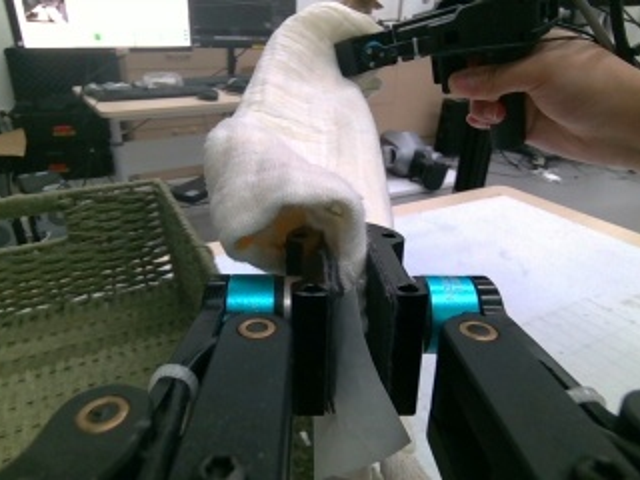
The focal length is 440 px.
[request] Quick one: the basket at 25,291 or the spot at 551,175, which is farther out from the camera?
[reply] The spot at 551,175.
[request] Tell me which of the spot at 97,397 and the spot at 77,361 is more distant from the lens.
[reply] The spot at 77,361.
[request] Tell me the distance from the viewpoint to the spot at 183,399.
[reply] 6.1 cm.
